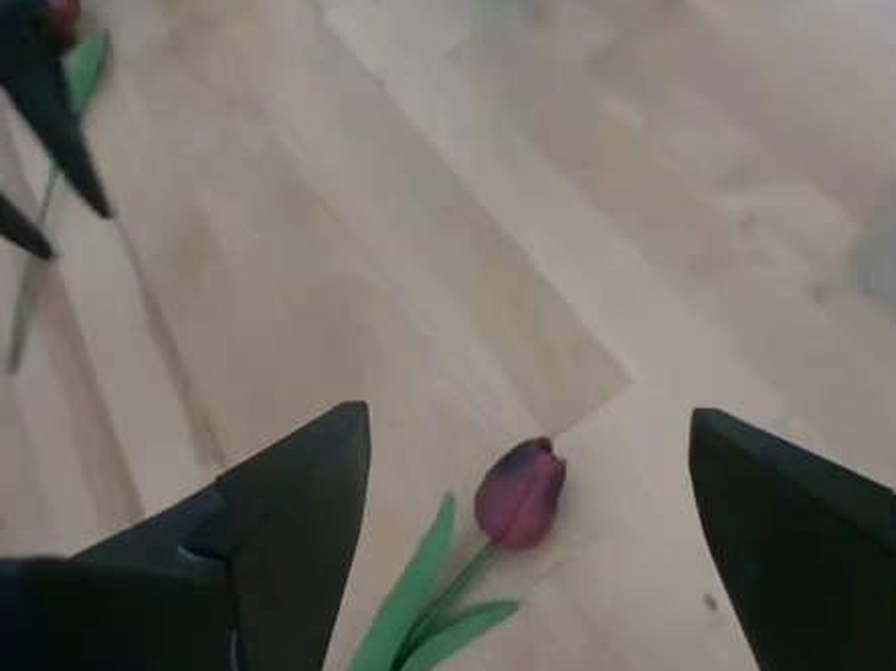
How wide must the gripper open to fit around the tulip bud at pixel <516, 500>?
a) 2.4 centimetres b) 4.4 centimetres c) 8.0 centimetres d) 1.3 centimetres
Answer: b
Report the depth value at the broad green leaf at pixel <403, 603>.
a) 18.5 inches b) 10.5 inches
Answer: b
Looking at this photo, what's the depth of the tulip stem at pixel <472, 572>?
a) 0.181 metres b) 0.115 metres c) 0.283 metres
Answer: c
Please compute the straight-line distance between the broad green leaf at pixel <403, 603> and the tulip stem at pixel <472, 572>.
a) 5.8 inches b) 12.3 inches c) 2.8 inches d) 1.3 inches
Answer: d
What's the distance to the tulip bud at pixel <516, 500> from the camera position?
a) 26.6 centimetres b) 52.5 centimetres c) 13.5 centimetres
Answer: a
